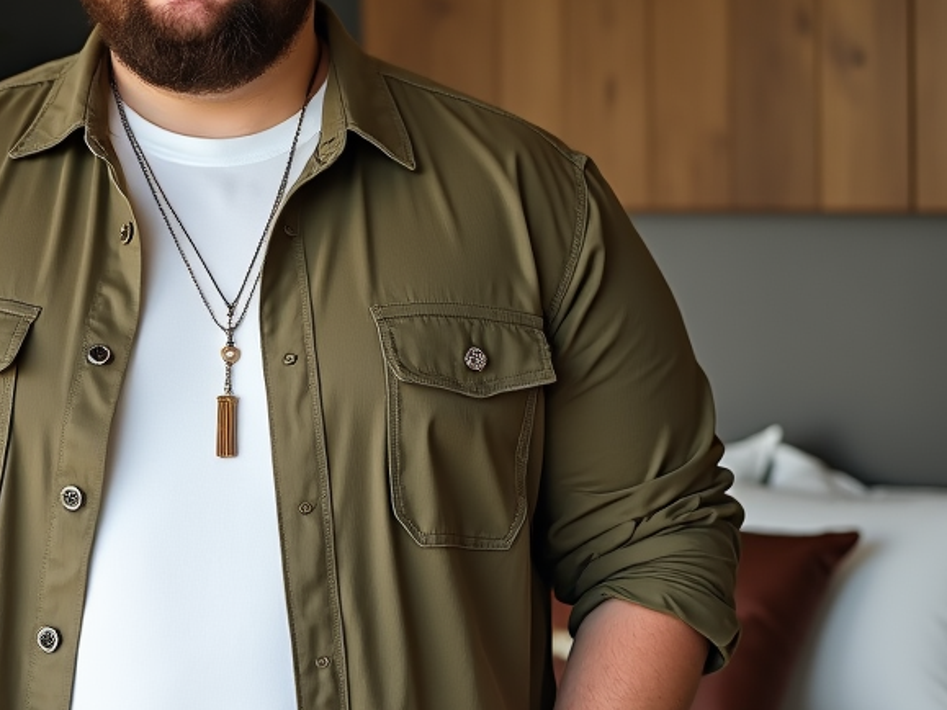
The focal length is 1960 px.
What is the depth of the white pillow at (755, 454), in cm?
359.2
